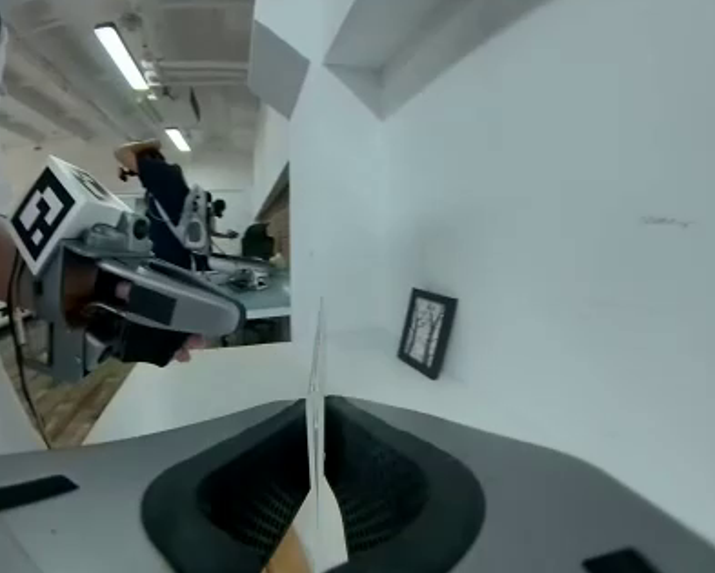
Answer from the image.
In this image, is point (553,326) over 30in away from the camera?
No.
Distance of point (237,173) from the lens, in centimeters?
Estimated at 407.7cm.
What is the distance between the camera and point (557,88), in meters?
Roughly 0.253m from the viewpoint.
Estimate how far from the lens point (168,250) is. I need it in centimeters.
Around 120.6cm.
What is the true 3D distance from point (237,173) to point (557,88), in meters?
Just about 4.717m.
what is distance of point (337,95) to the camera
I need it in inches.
Roughly 23.8in from the viewpoint.
